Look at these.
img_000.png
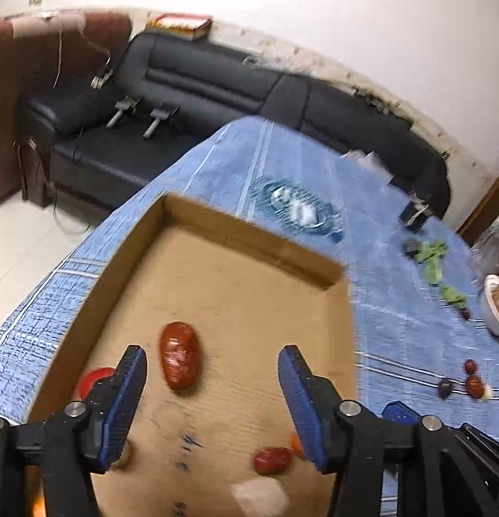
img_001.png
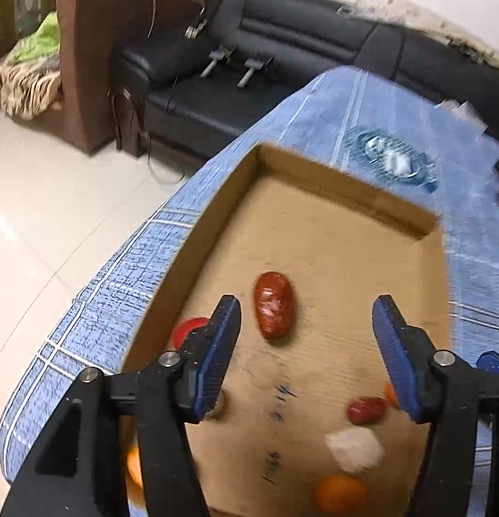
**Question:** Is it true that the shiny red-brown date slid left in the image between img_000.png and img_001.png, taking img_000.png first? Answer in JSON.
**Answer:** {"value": "no"}

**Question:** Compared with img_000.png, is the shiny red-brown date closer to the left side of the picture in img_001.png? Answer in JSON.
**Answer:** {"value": "no"}

